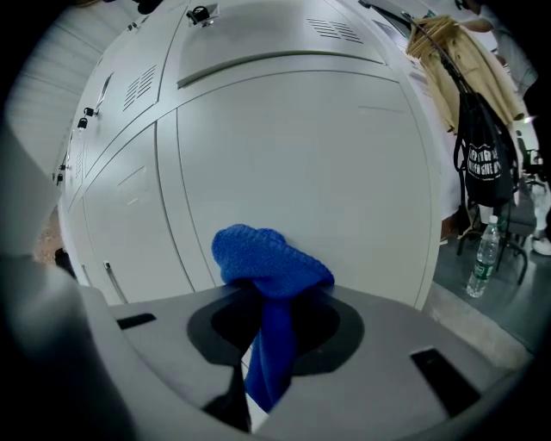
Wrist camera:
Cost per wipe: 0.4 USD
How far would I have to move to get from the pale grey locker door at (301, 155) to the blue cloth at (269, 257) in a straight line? 81 mm
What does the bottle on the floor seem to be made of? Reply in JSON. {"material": "clear plastic"}
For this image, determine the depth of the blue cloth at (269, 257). 80 mm
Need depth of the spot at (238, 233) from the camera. 90 mm
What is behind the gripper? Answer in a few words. Pale metal-looking cabinets or lockers
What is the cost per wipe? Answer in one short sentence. The cost per wipe is 0.4 USD.
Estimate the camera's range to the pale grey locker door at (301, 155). 98 mm
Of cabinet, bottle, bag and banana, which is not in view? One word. Banana
